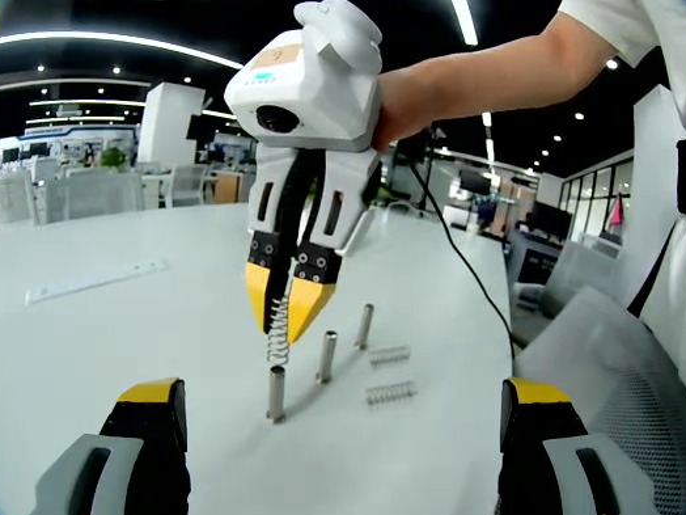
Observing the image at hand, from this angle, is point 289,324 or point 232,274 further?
point 232,274

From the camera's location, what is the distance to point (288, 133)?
13.3cm

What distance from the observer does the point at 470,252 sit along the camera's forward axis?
1.07 m

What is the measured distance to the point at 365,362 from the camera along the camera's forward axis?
30.8 centimetres

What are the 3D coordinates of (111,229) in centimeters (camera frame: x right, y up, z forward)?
(-66.1, 8.5, 58.6)

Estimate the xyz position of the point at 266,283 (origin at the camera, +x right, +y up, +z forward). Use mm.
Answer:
(-49, -16, 171)

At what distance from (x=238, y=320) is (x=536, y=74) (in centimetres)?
43.2

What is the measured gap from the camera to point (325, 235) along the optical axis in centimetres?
15.5

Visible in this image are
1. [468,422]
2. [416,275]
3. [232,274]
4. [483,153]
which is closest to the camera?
[468,422]

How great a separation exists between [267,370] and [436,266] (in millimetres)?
618

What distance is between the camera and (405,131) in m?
0.17

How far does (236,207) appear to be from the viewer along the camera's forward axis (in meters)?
1.14

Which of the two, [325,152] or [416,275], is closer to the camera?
[325,152]

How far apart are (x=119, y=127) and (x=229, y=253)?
6.63 meters

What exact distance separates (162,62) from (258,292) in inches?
239.59

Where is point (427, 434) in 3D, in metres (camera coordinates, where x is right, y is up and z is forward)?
(0.079, -0.162, 0.209)

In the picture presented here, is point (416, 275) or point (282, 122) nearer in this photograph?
point (282, 122)

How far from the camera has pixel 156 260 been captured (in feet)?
1.52

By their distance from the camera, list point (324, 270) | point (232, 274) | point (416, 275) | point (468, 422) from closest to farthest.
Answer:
1. point (324, 270)
2. point (468, 422)
3. point (232, 274)
4. point (416, 275)

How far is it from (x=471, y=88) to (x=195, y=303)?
16.31 inches

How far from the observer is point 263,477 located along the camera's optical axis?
146 millimetres

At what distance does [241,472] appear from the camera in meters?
0.14

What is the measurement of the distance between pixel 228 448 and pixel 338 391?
0.12 meters
